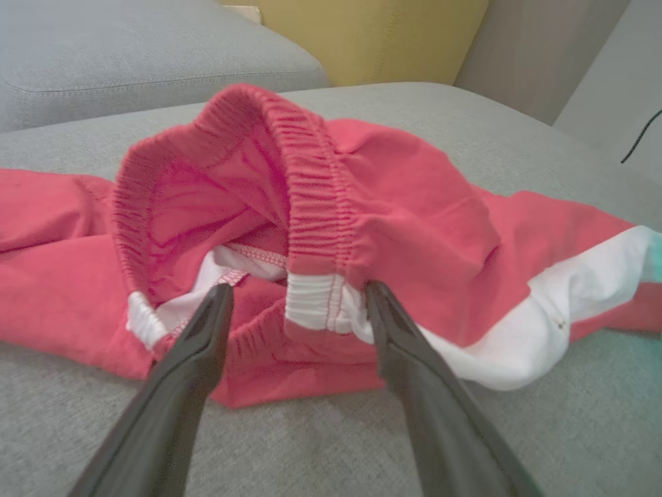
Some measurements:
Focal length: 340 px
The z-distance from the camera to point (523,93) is 31.1 inches.
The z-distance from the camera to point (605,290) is 7.5 inches.
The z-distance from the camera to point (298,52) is 27.1 inches.
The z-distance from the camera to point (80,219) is 6.0 inches.
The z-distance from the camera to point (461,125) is 16.5 inches.
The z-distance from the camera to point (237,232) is 5.8 inches.
